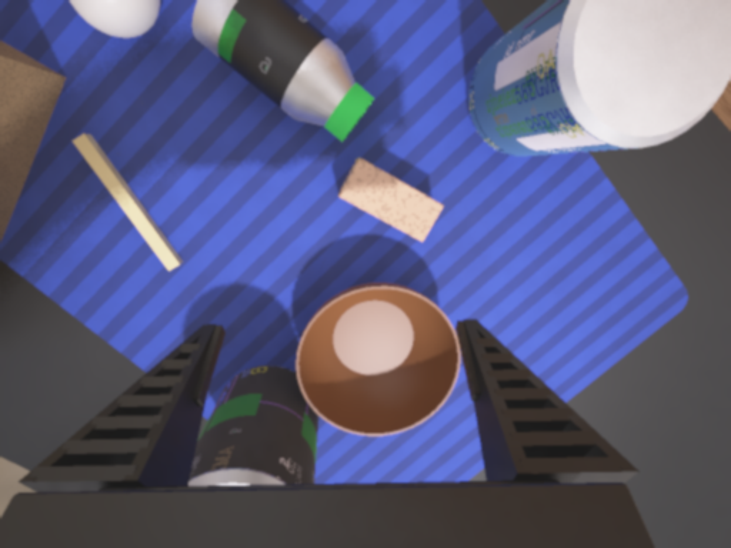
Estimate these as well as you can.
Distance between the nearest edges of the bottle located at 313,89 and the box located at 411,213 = 1.3 centimeters
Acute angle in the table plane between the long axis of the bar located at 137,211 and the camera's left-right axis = 61 degrees
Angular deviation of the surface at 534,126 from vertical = 0 degrees
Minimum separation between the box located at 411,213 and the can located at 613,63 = 5.0 centimeters
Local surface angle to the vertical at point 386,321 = 90 degrees
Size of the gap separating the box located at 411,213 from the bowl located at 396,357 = 3.0 centimeters
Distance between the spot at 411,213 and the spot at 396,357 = 11.4 centimeters
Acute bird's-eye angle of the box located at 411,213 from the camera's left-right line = 29 degrees
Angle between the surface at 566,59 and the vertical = 46 degrees
